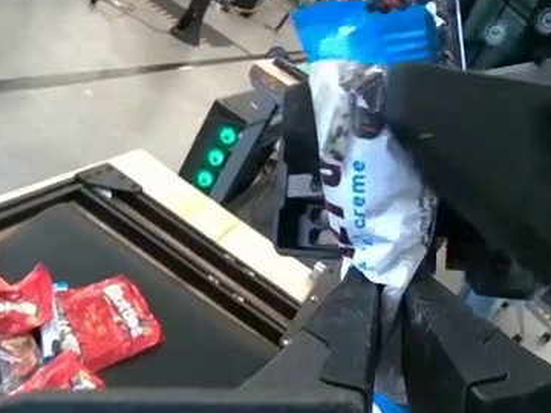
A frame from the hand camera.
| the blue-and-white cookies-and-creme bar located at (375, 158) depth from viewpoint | 0.093 meters |
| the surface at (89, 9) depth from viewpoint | 3.793 meters |
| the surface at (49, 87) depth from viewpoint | 2.629 meters |
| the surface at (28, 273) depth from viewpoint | 0.504 meters |
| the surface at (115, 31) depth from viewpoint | 3.695 meters |
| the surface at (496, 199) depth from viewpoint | 0.093 meters |
